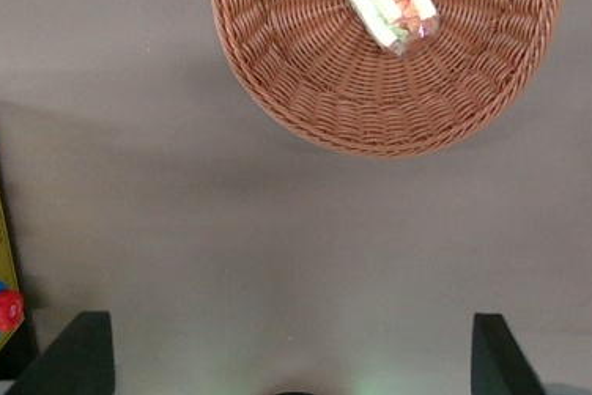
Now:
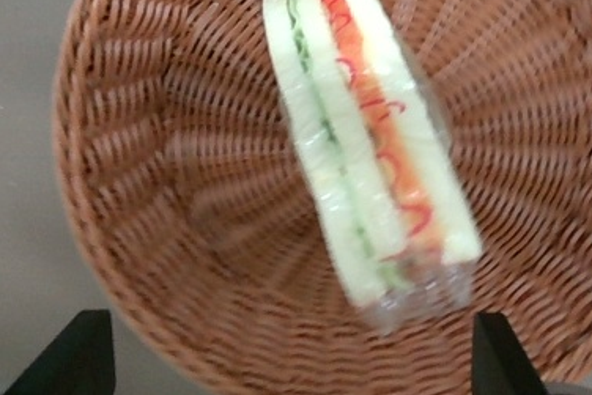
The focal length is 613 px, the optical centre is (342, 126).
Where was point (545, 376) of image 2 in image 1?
[498, 97]
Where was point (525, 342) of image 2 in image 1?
[487, 85]
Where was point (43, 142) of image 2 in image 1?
[198, 35]
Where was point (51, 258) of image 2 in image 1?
[213, 103]
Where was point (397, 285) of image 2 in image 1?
[401, 33]
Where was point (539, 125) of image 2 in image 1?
out of view
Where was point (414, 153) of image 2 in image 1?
out of view
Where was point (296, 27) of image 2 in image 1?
out of view
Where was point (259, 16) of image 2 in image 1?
out of view
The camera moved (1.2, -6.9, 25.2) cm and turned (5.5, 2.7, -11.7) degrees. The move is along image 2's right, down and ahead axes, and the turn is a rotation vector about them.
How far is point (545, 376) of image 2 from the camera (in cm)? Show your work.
In image 1: (498, 97)
Lens distortion: small
Corrected for the turn = (498, 97) rotated by (-5.5, -2.7, 11.7) degrees = (465, 185)
Parallax in y = 185 - 376 = -191 px
Pixels from centre = 185 - 126 = 59 px
Depth = (focal length * move down - pixels from centre * move ahead) / parallax = (613 * (-6.9) - 59 * 25.2) / (-191) = (-4229.7 - 1486.8) / (-191) = -5716.5 / (-191) = 29.9 cm
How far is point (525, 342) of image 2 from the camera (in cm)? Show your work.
In image 1: (487, 85)
Lens distortion: small
Corrected for the turn = (487, 85) rotated by (-5.5, -2.7, 11.7) degrees = (456, 171)
Parallax in y = 171 - 342 = -171 px
Pixels from centre = 171 - 126 = 45 px
Depth = (focal length * move down - pixels from centre * move ahead) / parallax = (613 * (-6.9) - 45 * 25.2) / (-171) = (-4229.7 - 1134) / (-171) = -5363.7 / (-171) = 31.4 cm
